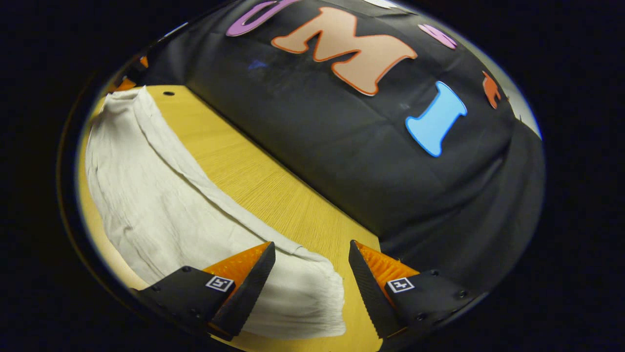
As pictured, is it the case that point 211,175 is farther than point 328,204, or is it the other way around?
point 328,204

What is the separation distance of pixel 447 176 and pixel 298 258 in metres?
0.572

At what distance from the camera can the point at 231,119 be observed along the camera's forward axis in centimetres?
49.1

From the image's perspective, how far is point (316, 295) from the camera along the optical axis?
0.585 feet

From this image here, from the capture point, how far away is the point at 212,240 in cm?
15.7

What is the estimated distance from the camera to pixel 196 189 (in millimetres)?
199

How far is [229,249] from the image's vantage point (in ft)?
0.544

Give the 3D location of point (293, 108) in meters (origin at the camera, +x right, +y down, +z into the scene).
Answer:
(-0.064, -0.256, 0.449)

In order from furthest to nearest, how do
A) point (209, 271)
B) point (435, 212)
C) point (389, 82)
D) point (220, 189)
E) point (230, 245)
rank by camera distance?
point (435, 212) > point (389, 82) > point (220, 189) > point (230, 245) > point (209, 271)

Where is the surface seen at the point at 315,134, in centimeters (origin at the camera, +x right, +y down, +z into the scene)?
(0.6, -15.8, 45.9)

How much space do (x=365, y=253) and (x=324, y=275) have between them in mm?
160

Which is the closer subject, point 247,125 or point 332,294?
point 332,294

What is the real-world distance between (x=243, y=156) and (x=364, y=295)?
1.381 ft

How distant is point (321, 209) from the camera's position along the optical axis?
1.461ft

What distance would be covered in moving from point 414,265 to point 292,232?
57.3 cm

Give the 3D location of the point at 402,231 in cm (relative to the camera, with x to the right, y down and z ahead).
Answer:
(35.7, 23.5, 52.2)

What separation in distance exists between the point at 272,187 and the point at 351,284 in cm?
31.4

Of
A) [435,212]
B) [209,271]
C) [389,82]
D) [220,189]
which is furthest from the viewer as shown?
[435,212]

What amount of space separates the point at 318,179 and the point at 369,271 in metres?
0.429

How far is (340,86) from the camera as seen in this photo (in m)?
0.402

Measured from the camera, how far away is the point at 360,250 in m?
0.120

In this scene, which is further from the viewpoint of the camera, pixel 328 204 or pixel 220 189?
pixel 328 204

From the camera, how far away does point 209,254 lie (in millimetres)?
137
